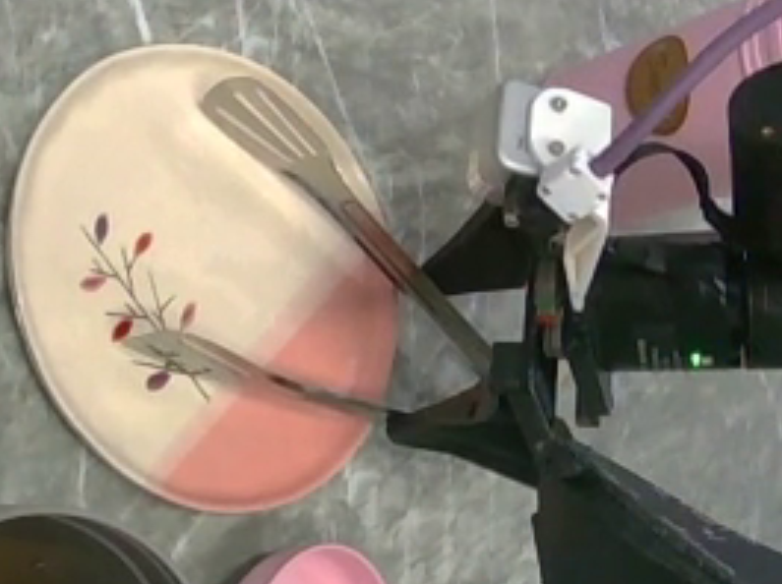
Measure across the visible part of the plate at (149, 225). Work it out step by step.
Real size ≈ 20.7 cm
Edges: (158, 48), (243, 513)
Apparent size = √((243 − 158)² + (513 − 48)²) = 473 px
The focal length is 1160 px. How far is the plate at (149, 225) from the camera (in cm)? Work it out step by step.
Depth = focal length × real size / apparent size = 1160 × 20.7 / 473 = 50.8 cm
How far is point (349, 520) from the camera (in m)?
0.548
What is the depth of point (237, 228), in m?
0.528
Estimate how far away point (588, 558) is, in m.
0.126
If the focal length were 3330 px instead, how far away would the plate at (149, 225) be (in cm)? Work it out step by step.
Depth = focal length × real size / apparent size = 3330 × 20.7 / 473 = 145.7 cm
